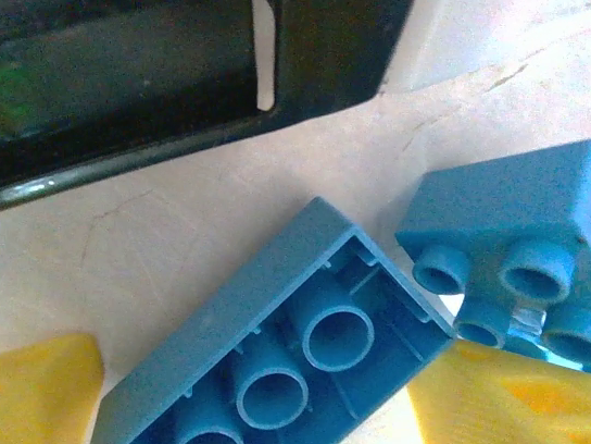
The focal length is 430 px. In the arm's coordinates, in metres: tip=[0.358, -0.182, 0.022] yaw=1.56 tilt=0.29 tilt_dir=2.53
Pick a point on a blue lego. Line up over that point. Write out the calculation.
Blue lego: pixel (316, 330)
Spot straight below the gripper: (250, 356)
Gap right in the image ~ 0.011 m
Gap up in the image ~ 0.012 m
Image right, in the arm's axes = (cos(yaw), sin(yaw)) = (cos(1.56), sin(1.56)) = (0.011, 1.000)
Image up, in the arm's axes = (-sin(yaw), cos(yaw)) = (-1.000, 0.011)
Move = gap right * image right + gap up * image up = 0.011 * (0.011, 1.000) + 0.012 * (-1.000, 0.011) = (-0.012, 0.011) m
Target = tip + move = (0.358, -0.182) + (-0.012, 0.011) = (0.346, -0.171) m
Distance to move = sqrt((-0.012)**2 + 0.011**2) = 0.016 m
Lined up before moving (within 0.02 m)? 0.016 < 0.02, so yes
